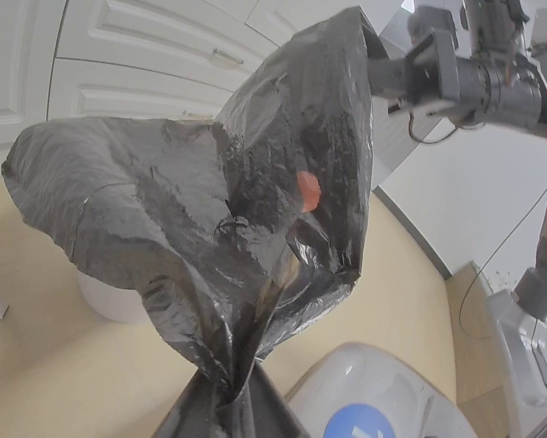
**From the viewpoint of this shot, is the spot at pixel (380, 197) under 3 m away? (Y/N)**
Y.

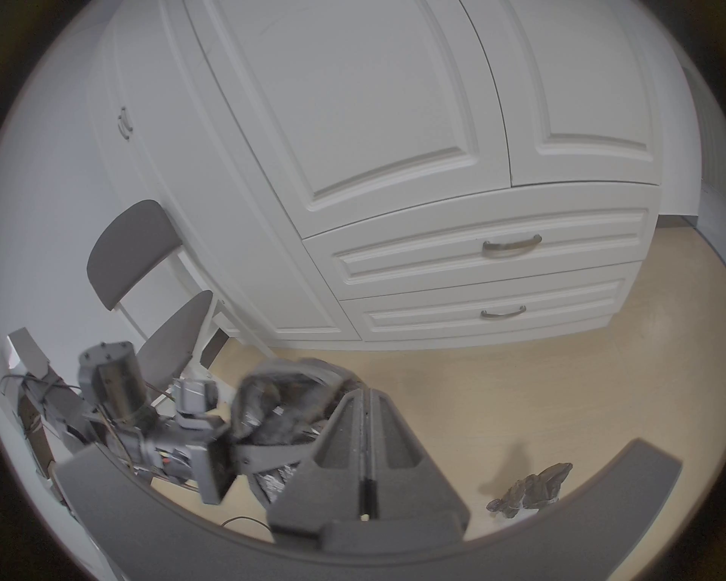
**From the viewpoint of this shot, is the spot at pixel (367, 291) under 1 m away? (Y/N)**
Y.

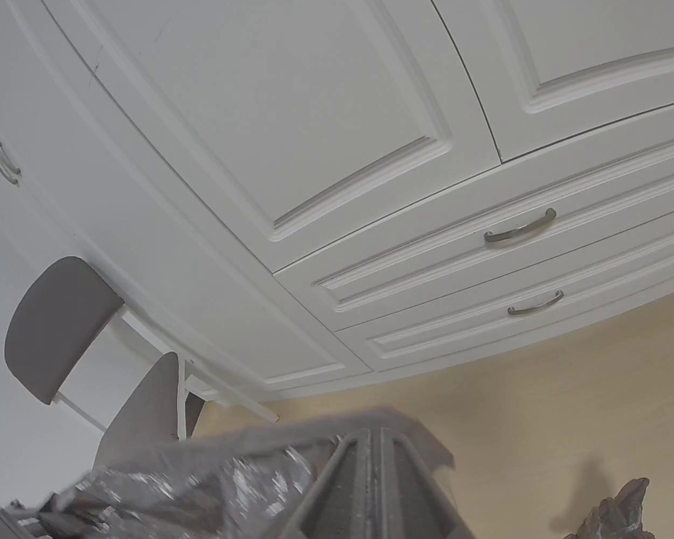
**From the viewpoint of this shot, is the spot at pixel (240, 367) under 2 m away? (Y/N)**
Y.

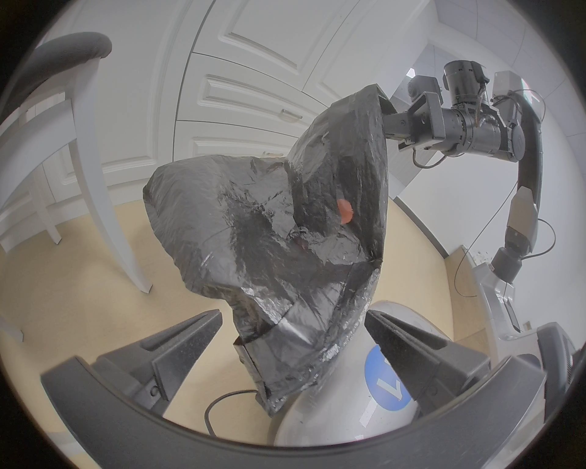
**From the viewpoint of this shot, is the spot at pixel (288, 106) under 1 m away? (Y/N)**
Y.

